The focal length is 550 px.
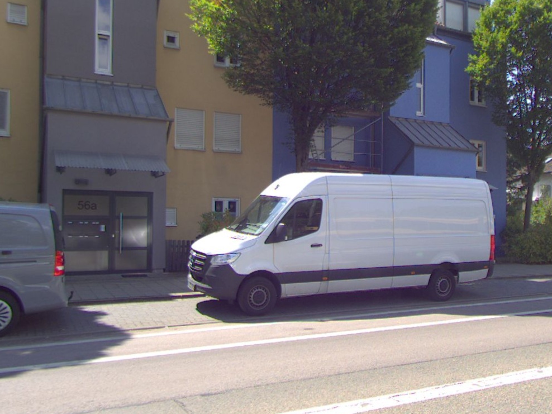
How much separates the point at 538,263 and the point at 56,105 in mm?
15040

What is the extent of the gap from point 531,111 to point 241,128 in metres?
11.2

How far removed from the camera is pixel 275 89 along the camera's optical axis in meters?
15.5

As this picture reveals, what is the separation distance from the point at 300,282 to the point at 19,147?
32.3 feet

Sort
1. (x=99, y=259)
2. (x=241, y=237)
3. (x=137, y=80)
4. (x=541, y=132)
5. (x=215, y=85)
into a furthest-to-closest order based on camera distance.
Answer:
(x=541, y=132)
(x=215, y=85)
(x=137, y=80)
(x=99, y=259)
(x=241, y=237)

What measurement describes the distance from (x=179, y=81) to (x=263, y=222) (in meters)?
9.09

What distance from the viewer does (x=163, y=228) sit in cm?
1755

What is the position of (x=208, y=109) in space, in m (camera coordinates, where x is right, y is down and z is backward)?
(-2.15, -3.04, -18.23)

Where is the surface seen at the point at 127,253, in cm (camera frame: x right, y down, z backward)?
(-383, 118, -1469)

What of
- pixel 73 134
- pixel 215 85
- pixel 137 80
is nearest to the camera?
pixel 73 134

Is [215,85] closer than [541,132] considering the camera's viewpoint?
Yes

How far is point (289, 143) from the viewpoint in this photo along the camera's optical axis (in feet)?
63.7

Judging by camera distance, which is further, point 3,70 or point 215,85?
point 215,85

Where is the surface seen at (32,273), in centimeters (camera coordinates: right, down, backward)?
(-363, 96, -860)

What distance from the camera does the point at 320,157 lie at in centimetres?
2000

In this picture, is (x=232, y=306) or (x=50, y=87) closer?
(x=232, y=306)

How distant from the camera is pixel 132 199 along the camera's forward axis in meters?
14.8

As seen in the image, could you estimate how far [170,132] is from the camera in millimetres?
17773

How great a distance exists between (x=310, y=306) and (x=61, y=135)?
7.67m

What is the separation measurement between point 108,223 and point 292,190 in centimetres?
622

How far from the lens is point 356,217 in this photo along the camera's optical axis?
35.7ft

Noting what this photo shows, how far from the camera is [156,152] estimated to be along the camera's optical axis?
49.2 ft

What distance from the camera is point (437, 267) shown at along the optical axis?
1188 cm
